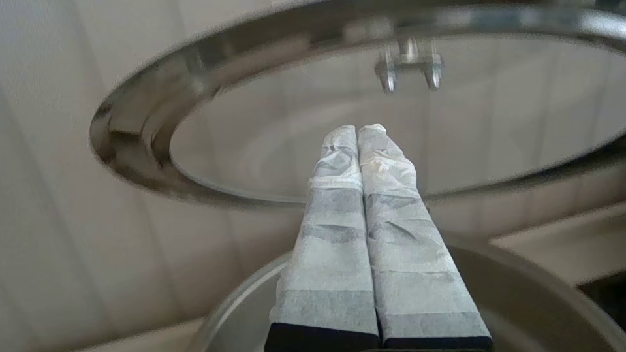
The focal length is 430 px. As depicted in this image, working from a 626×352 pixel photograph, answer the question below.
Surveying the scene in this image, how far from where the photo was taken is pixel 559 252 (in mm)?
500

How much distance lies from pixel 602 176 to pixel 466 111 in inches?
9.66

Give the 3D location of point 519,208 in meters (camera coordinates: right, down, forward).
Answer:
(0.275, 0.042, 0.565)

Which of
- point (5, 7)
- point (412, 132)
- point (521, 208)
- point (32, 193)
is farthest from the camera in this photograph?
point (521, 208)

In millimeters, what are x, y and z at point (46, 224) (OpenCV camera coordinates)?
(-259, 47, 422)

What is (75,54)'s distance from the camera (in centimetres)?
36.4

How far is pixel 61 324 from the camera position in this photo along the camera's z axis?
1.547 feet

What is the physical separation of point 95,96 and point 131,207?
0.115 metres

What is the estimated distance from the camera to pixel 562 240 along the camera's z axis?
0.505 meters

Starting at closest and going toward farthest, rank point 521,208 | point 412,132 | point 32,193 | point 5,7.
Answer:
1. point 5,7
2. point 32,193
3. point 412,132
4. point 521,208

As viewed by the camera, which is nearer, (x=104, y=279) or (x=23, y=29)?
(x=23, y=29)

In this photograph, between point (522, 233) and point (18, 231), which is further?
point (522, 233)

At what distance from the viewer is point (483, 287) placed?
388 mm

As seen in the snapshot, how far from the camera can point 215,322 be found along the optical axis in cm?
35.8

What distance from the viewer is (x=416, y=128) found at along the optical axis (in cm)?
47.0

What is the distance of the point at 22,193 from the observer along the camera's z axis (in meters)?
0.405

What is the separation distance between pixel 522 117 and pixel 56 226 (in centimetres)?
51.7

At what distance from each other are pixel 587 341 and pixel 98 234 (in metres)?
0.441

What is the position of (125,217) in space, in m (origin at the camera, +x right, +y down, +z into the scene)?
(-0.190, 0.042, 0.439)

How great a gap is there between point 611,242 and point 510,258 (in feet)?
0.748

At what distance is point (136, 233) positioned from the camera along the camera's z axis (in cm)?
44.8

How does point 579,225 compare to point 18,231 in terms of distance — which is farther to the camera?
point 579,225

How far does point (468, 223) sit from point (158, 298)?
0.390 metres
